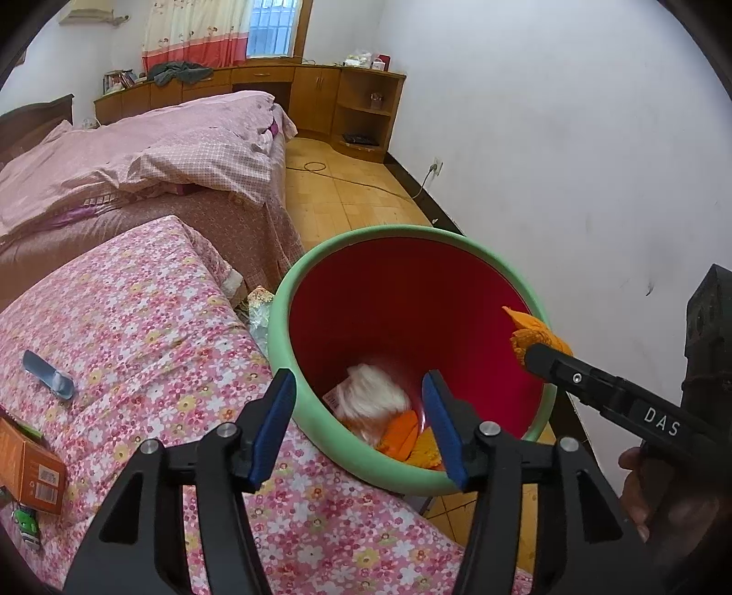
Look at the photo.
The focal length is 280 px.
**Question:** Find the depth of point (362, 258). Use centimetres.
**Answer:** 27.5 centimetres

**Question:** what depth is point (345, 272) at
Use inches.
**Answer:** 10.7 inches

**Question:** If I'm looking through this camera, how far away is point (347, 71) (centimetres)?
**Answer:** 179.4 centimetres

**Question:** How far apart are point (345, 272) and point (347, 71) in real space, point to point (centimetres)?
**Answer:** 246.4 centimetres

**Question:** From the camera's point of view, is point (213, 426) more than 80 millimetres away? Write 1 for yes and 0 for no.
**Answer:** 1

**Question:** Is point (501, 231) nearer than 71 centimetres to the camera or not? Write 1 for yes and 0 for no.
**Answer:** 0

